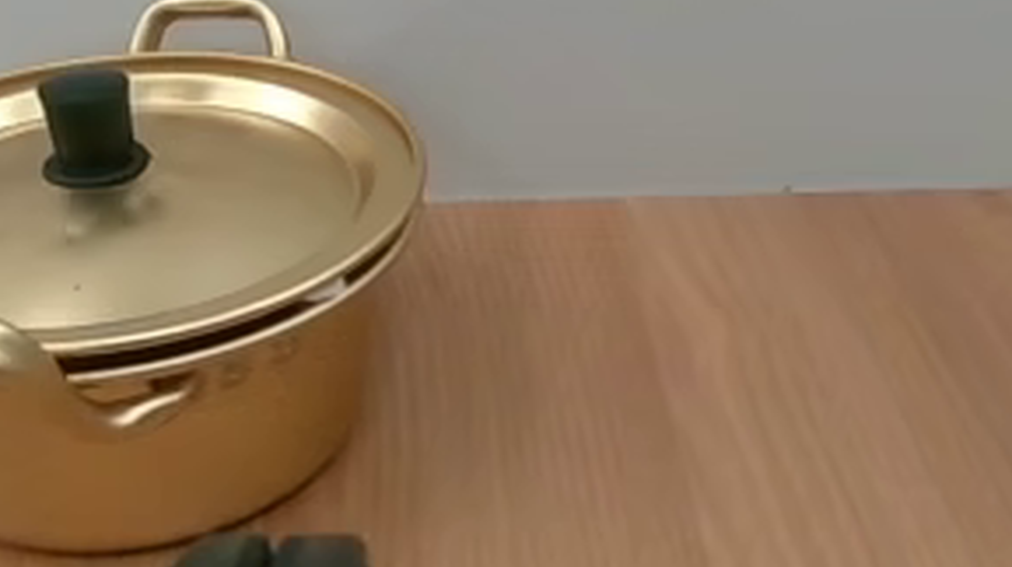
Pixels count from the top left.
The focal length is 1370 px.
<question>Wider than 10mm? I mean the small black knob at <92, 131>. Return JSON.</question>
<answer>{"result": true}</answer>
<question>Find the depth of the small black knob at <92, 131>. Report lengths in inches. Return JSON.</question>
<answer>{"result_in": 13.6}</answer>
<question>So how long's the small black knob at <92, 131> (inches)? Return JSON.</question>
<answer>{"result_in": 1.2}</answer>
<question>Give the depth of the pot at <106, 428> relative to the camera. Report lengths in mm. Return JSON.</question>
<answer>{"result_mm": 299}</answer>
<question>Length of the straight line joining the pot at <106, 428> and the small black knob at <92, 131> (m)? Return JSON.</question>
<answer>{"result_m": 0.085}</answer>
